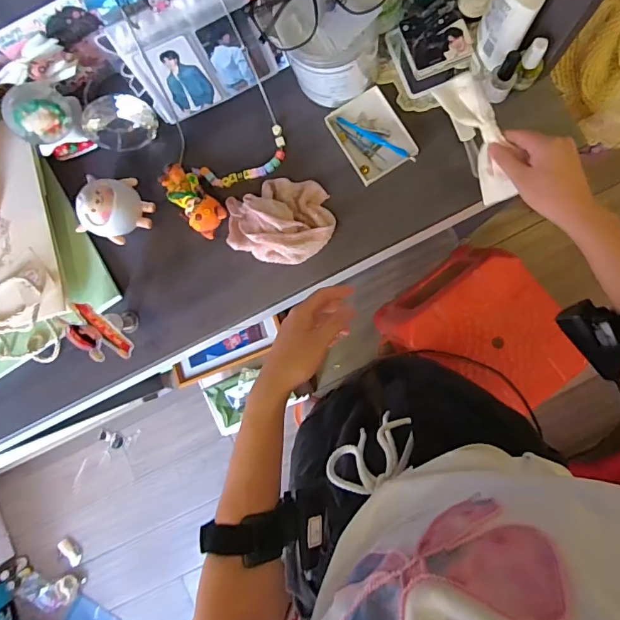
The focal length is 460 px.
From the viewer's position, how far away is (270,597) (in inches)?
14.99

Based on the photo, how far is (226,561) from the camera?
1.252 feet

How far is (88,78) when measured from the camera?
55.8 centimetres

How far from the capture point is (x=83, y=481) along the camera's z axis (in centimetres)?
134.8

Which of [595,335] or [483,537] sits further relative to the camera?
[595,335]

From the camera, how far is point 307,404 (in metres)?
1.29

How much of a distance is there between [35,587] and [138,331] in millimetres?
1220

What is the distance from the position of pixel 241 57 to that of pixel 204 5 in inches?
2.50

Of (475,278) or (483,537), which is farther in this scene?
(475,278)

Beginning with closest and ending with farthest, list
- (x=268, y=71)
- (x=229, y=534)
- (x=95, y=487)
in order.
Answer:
(x=229, y=534)
(x=268, y=71)
(x=95, y=487)

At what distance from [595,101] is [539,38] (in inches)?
19.71

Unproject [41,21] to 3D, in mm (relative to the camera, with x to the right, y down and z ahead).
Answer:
(-284, -308, 484)

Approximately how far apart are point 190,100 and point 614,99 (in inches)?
29.83

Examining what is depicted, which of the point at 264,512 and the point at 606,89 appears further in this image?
the point at 606,89

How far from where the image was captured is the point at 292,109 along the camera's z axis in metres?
0.53

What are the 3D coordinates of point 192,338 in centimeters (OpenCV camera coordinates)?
(-13.9, 3.1, 57.2)

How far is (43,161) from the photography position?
551 mm

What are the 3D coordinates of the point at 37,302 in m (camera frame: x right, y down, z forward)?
(-0.301, -0.012, 0.538)

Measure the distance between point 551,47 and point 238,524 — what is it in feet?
1.73

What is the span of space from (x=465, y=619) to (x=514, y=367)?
0.70m

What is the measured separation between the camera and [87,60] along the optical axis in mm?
538

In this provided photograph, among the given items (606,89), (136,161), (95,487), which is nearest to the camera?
(136,161)

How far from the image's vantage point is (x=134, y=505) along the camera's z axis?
140.1cm
